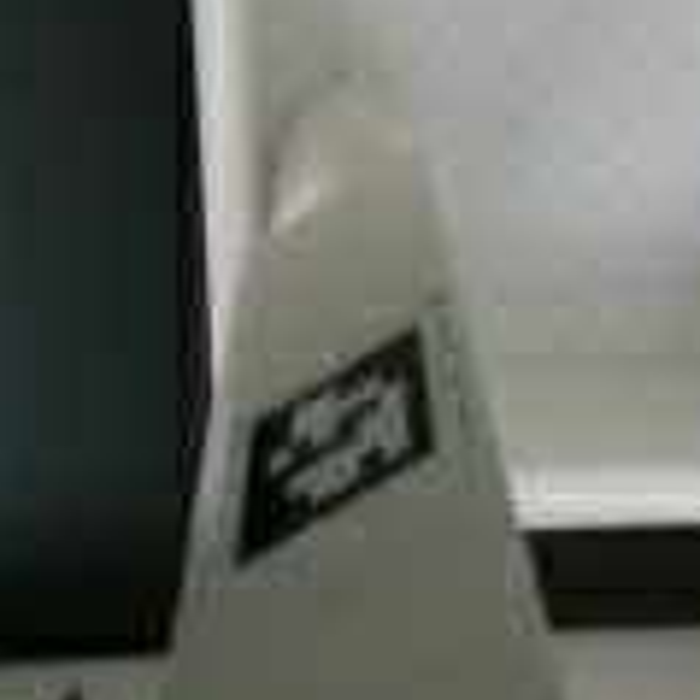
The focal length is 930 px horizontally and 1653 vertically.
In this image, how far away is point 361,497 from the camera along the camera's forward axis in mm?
96

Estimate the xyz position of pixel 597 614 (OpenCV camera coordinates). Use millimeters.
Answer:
(56, 34, 208)

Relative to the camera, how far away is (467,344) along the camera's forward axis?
0.356 ft

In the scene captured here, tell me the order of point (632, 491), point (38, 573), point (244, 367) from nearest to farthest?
point (244, 367)
point (632, 491)
point (38, 573)

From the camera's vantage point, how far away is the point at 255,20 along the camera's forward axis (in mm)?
173

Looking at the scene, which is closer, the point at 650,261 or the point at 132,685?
the point at 650,261

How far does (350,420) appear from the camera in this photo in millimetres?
107

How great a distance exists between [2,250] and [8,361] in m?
0.014

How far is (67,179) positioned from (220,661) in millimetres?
111

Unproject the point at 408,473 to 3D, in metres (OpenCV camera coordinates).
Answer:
(0.006, 0.007, 0.096)

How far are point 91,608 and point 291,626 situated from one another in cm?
13.1

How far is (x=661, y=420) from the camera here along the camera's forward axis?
178 mm

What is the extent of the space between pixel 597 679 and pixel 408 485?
0.412ft

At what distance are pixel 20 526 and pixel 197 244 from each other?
0.053m

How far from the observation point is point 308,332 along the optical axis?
120 millimetres

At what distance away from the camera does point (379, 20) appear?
0.173m

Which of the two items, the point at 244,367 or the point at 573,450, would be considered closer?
the point at 244,367

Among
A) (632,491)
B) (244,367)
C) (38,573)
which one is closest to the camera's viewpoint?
(244,367)

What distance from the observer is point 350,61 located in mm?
175

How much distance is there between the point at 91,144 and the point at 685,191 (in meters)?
0.117

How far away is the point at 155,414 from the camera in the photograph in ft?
0.643

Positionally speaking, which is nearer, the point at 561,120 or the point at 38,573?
the point at 561,120

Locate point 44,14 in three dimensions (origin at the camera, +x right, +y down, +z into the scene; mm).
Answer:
(-56, -35, 176)
